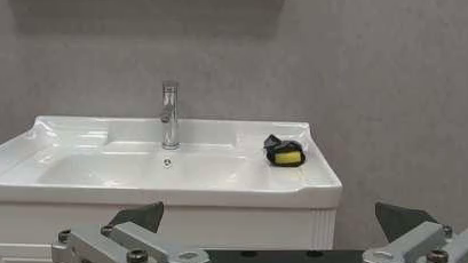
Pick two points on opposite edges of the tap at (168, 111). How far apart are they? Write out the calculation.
Actual size ≈ 19.3 cm
Endpoints: (168, 81), (170, 149)
Apparent size = sqrt((170 - 168)^2 + (149 - 81)^2) = 68 px
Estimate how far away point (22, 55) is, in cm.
128.5
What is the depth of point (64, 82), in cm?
130.0
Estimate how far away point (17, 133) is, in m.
1.310
